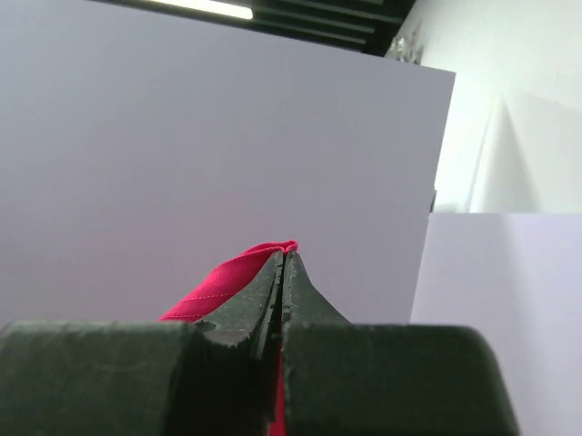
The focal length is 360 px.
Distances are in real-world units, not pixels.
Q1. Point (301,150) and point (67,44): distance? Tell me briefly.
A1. 21.0 in

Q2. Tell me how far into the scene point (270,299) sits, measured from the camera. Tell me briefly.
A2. It's roughly 3.7 in from the lens.

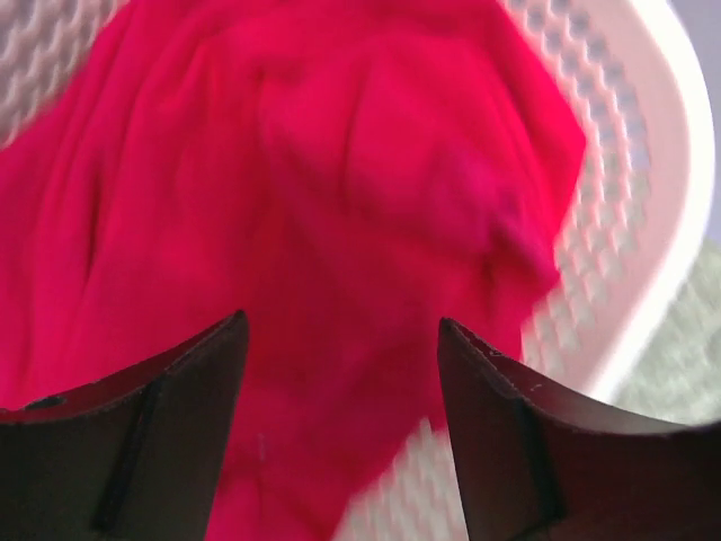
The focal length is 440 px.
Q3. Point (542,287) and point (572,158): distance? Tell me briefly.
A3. 2.3 in

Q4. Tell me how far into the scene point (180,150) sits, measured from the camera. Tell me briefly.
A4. It's roughly 7.4 in from the lens.

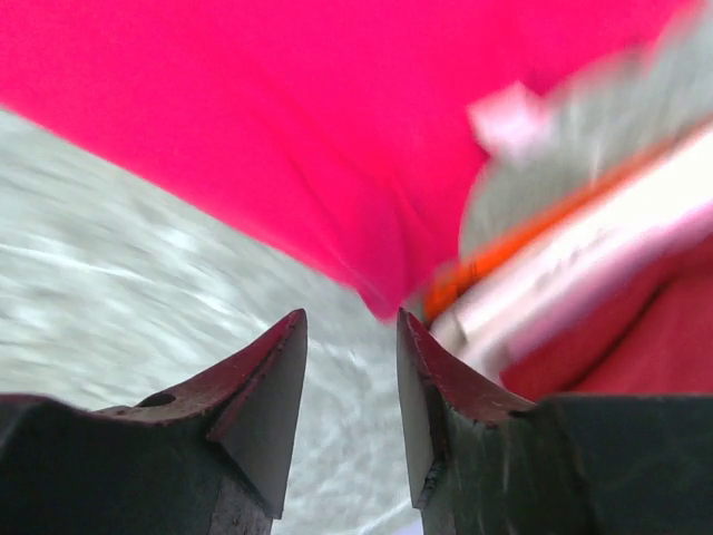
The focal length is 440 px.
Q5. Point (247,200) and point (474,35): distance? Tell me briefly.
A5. 5.0 in

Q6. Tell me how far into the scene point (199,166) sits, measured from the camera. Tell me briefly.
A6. It's roughly 7.7 in from the lens.

